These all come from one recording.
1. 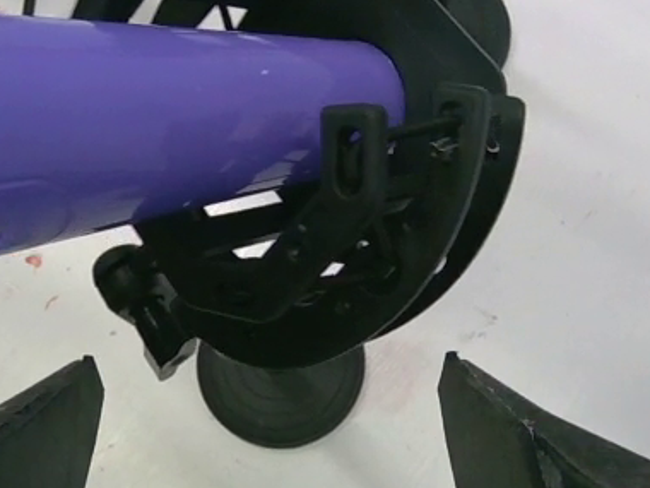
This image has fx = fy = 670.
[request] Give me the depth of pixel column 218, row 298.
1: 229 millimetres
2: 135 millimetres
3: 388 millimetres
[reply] 2
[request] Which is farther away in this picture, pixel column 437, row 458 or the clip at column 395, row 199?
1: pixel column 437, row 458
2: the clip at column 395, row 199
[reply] 1
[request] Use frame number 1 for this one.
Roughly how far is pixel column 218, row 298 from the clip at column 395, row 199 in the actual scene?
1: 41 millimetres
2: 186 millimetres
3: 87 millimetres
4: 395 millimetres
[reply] 1
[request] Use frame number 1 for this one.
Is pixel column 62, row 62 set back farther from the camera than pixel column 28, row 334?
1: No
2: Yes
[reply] 1
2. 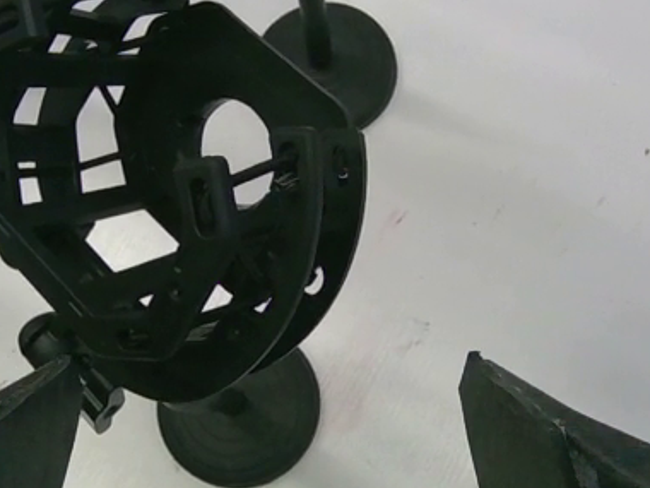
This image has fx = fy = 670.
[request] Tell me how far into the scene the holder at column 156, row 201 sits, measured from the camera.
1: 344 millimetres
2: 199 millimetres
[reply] 2
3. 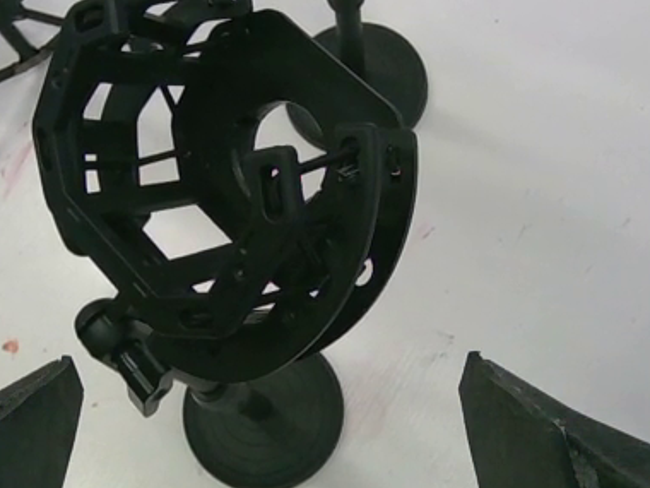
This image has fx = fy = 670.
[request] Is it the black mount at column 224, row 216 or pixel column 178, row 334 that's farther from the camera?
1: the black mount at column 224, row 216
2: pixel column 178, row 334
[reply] 1
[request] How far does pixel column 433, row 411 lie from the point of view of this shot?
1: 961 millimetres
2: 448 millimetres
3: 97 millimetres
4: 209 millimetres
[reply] 2
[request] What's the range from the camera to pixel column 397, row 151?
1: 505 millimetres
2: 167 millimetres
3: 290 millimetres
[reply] 2
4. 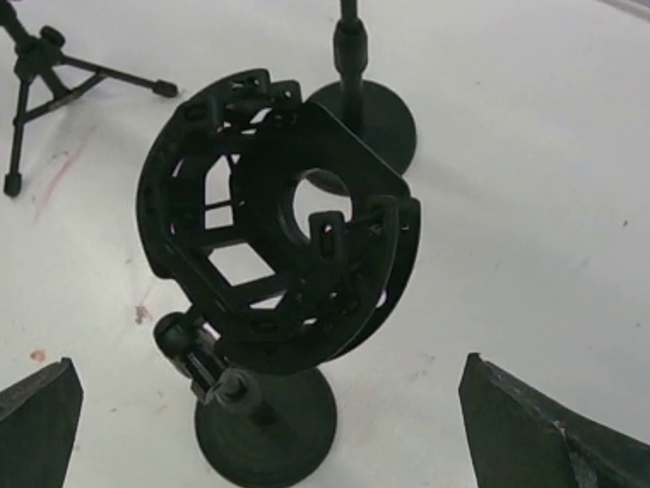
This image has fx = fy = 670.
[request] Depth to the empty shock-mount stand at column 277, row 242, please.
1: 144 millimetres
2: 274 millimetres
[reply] 2
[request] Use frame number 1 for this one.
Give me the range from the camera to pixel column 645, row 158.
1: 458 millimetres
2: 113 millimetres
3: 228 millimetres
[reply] 1
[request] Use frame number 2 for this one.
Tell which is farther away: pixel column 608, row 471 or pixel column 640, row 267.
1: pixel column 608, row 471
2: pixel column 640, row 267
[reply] 2
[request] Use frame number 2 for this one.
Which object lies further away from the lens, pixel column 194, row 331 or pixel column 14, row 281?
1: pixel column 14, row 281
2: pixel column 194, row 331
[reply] 1
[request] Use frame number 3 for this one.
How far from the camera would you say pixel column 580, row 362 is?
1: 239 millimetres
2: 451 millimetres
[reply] 2
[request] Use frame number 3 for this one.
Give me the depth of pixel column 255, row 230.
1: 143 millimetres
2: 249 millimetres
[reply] 1
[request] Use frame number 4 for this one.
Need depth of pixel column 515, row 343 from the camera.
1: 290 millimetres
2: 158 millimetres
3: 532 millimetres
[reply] 3
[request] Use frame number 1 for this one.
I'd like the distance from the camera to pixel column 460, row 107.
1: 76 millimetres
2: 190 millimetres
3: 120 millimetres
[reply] 3
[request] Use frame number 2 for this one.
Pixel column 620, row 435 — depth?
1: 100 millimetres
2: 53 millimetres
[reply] 1
